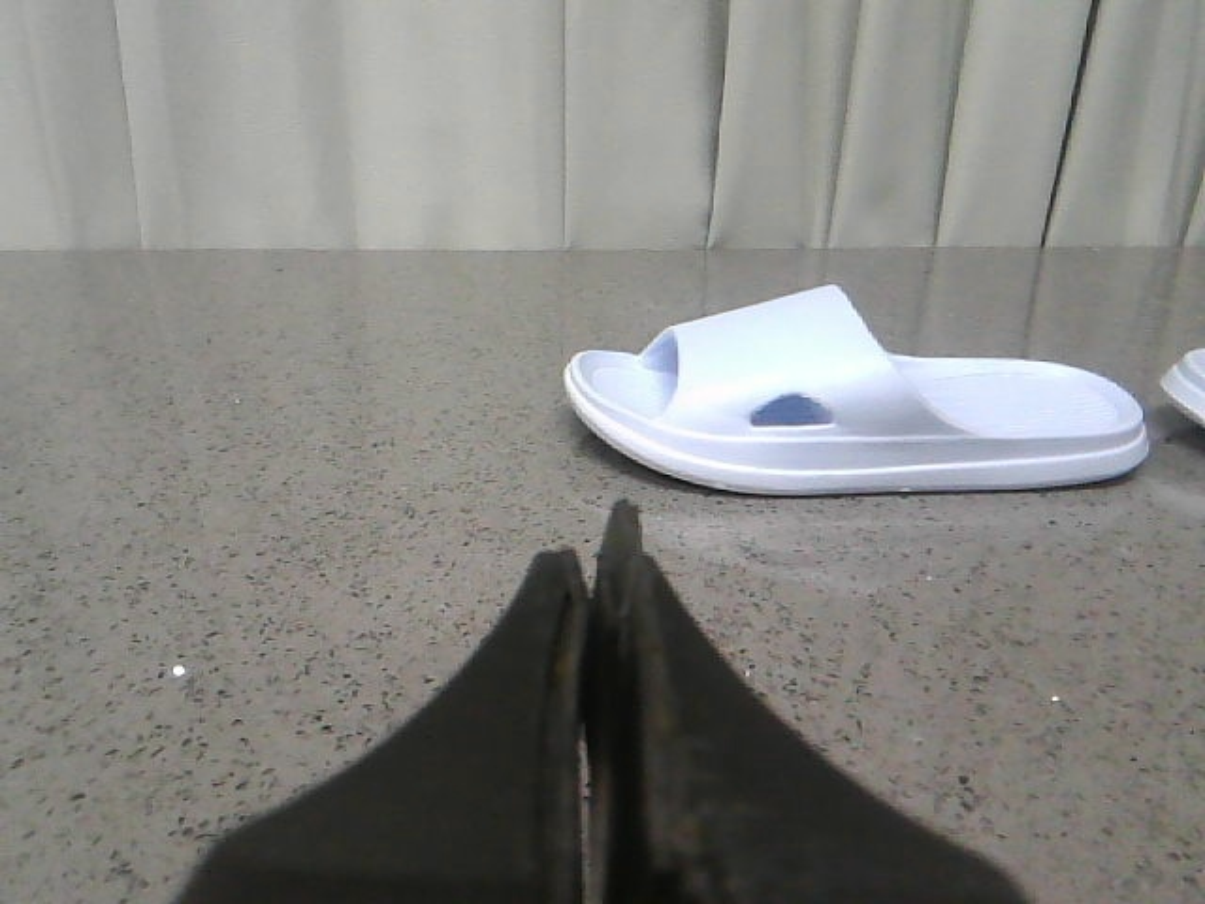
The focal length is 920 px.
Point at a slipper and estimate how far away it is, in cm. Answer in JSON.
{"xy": [776, 396], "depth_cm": 35.0}
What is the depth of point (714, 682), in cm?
8.7
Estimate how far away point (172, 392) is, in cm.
43.7
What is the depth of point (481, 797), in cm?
6.5
